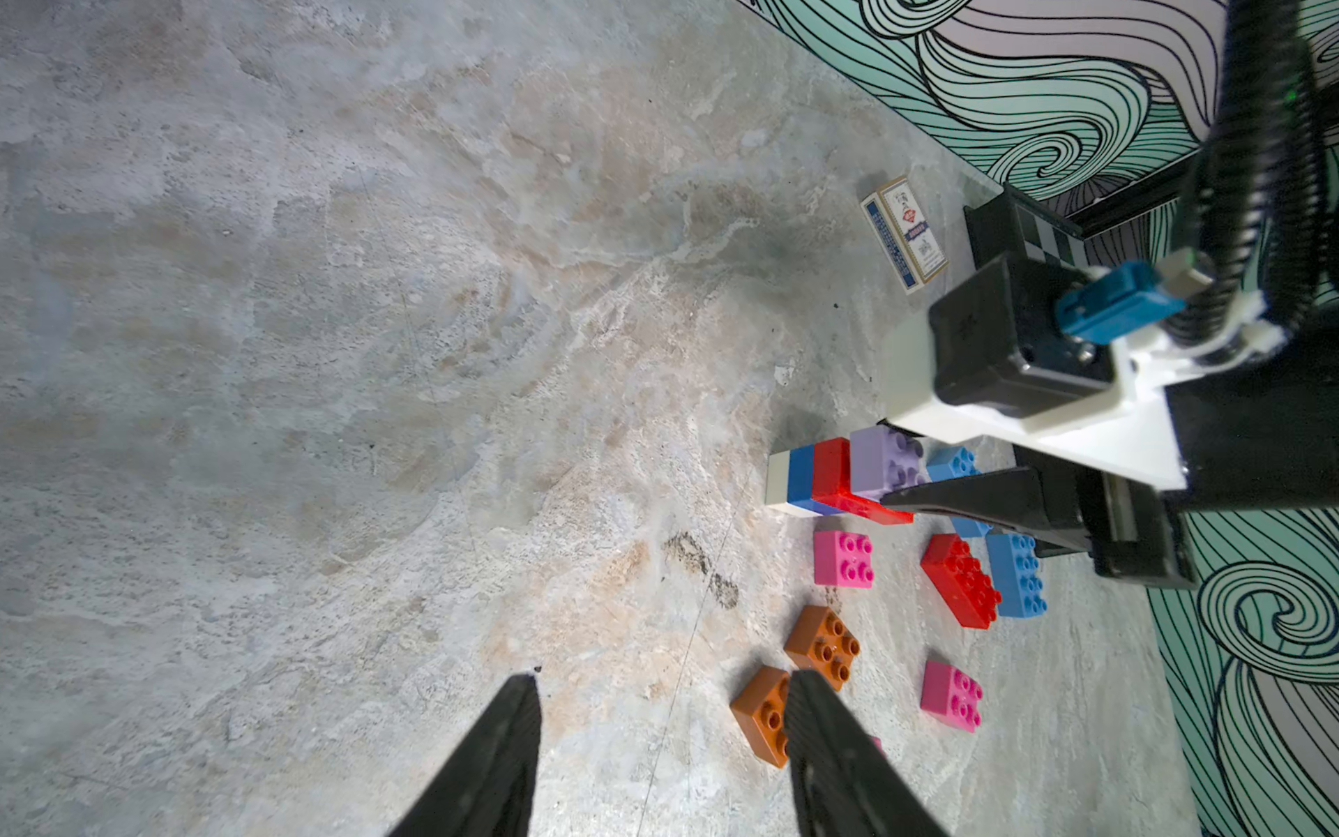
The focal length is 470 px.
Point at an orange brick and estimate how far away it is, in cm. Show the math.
Position in the image: (820, 646)
Edge pixels: (795, 625), (853, 662)
Size in the image = √((853 − 795)² + (662 − 625)²) = 69 px
Real size ≈ 3.9 cm
Depth = focal length × real size ÷ size in the image = 470 × 3.9 ÷ 69 = 26.6 cm
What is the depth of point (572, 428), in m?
0.248
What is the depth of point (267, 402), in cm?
18.8
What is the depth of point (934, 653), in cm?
35.0
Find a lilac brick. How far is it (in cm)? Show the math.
Position in the image: (886, 455)
Edge pixels: (851, 466), (920, 458)
Size in the image = √((920 − 851)² + (466 − 458)²) = 69 px
Real size ≈ 3.6 cm
Depth = focal length × real size ÷ size in the image = 470 × 3.6 ÷ 69 = 24.5 cm
